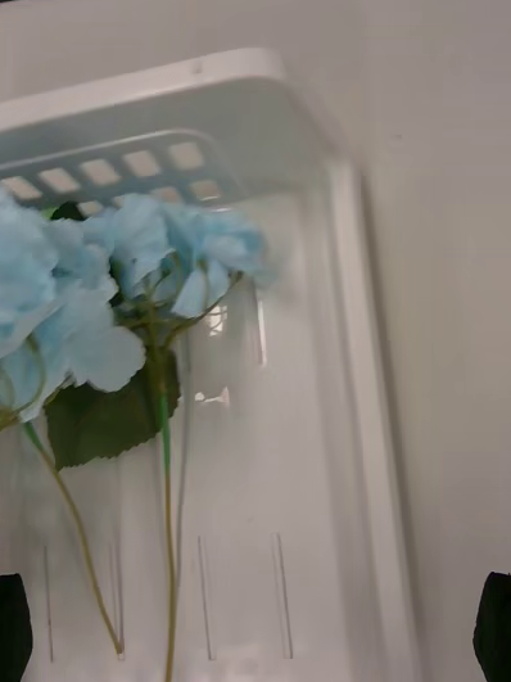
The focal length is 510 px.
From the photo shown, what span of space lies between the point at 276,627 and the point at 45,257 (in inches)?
9.83

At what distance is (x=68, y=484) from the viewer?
0.334m

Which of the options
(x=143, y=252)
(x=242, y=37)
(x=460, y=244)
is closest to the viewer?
(x=143, y=252)

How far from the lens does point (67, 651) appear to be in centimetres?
32.3

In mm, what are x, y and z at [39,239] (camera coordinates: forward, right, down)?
(237, -102, -48)

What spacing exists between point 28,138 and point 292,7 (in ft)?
0.704

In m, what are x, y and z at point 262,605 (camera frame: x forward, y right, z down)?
(0.306, 0.004, 0.162)

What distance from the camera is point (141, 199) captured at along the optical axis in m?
0.274

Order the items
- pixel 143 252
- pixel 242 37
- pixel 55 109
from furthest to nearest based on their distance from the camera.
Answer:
pixel 242 37, pixel 143 252, pixel 55 109

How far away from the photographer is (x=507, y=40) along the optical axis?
0.319m

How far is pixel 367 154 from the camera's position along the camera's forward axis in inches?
12.93

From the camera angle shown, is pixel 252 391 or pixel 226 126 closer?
pixel 226 126

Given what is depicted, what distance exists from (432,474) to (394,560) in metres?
0.062

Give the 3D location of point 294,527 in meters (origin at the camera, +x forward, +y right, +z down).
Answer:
(0.307, 0.024, 0.114)

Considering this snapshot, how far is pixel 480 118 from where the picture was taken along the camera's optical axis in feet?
1.042

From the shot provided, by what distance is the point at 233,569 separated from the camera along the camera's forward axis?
0.311 meters

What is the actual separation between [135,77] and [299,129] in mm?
85

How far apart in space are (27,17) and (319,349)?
13.50 inches

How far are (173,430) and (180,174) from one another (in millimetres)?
159

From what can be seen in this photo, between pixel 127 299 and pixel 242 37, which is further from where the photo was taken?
pixel 242 37

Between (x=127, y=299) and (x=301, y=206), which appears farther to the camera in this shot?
(x=301, y=206)

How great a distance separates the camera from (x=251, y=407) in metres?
0.318

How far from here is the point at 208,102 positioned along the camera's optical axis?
0.237 meters
